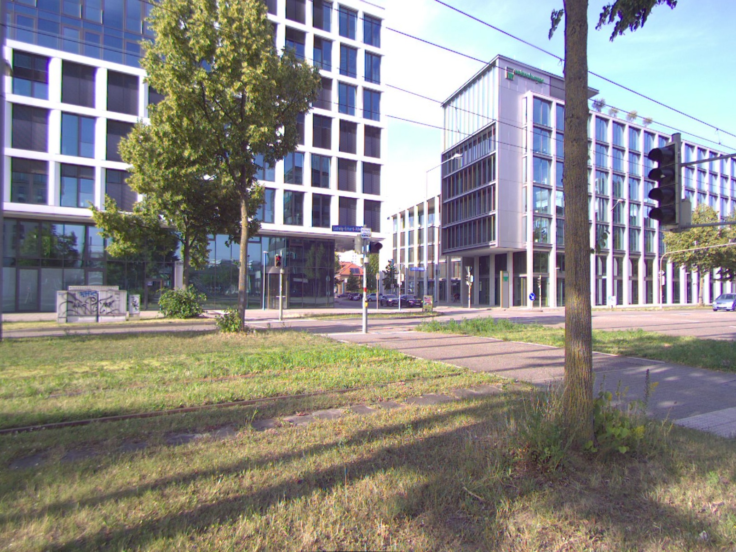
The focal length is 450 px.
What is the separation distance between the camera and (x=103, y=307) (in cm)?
2049

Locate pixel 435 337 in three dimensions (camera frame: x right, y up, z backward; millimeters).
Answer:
(1786, -1571, -12043)

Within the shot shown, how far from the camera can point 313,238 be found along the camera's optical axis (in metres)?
42.5

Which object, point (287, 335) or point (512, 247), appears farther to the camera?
point (512, 247)

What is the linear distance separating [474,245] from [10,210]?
46624 mm

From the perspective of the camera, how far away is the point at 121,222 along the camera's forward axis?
64.2 ft

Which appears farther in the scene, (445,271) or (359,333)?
(445,271)

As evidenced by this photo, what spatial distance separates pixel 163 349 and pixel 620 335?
11.7 metres

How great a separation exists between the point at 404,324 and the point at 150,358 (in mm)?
10275

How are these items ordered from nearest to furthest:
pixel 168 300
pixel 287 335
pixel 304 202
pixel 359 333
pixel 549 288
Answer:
pixel 287 335
pixel 359 333
pixel 168 300
pixel 304 202
pixel 549 288

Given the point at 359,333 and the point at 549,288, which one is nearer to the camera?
the point at 359,333

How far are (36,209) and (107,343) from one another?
26068mm

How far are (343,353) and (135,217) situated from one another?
54.1 feet

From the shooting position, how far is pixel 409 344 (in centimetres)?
1045

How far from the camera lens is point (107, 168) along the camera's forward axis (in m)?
32.0

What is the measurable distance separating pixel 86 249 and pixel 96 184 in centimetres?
489

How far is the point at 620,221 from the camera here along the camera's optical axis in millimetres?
64083

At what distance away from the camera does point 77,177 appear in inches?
1228

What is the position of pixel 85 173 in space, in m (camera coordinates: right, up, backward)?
(-19.83, 6.92, -31.33)

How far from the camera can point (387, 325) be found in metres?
16.8

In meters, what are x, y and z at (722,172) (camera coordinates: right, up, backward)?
(61.27, 17.23, -79.96)

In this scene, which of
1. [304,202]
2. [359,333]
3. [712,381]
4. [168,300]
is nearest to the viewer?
[712,381]

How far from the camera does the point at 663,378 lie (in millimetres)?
7100
